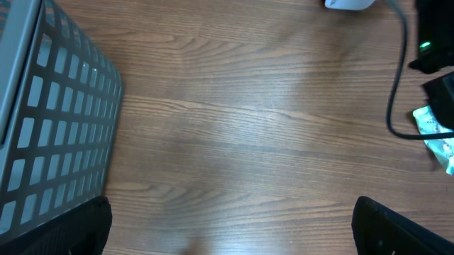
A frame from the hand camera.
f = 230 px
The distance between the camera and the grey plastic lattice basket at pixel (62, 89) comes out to 0.231m.
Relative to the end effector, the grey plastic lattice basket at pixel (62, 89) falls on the left.
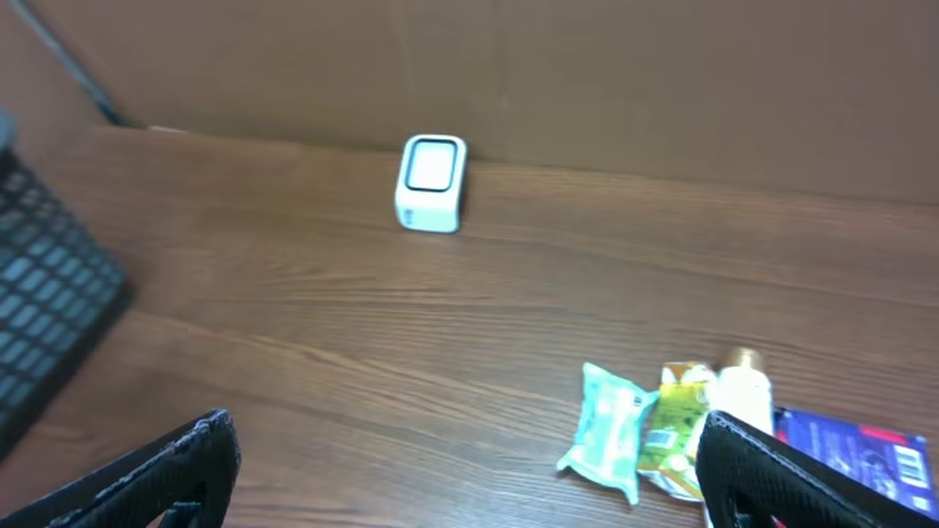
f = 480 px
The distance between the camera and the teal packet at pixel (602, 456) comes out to 0.482m.
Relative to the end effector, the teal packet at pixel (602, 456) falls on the right.
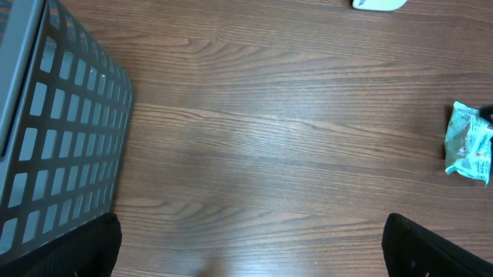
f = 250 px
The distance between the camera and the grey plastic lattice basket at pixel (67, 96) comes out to 0.231m.
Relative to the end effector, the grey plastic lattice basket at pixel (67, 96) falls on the left.
